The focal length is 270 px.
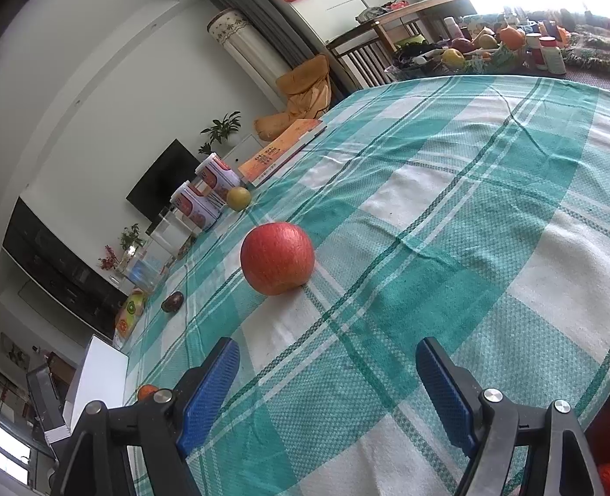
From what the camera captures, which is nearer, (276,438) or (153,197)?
(276,438)

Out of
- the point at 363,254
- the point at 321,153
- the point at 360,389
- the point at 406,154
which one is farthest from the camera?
the point at 321,153

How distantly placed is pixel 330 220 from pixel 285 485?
0.830ft

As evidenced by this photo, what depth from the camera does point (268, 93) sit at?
2.510m

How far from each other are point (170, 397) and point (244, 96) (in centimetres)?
316.6

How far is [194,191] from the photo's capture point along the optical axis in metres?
0.573

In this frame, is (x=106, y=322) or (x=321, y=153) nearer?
(x=321, y=153)

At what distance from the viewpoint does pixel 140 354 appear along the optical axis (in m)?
0.439

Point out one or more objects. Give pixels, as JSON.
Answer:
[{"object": "cluttered side table", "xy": [509, 43]}, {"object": "mandarin", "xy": [147, 391]}]

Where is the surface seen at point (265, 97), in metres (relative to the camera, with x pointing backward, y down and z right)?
(-2.700, -1.715, -0.474)

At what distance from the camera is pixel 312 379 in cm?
17.1

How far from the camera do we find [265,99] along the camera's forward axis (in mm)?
2708

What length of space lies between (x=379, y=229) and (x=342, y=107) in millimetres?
507

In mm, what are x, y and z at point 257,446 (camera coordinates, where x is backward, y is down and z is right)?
(-156, 144, -38)

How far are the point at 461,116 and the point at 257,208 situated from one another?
0.358m

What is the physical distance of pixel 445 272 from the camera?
0.159 m

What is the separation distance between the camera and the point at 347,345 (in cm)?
17.3

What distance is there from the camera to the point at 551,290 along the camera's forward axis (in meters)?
0.100
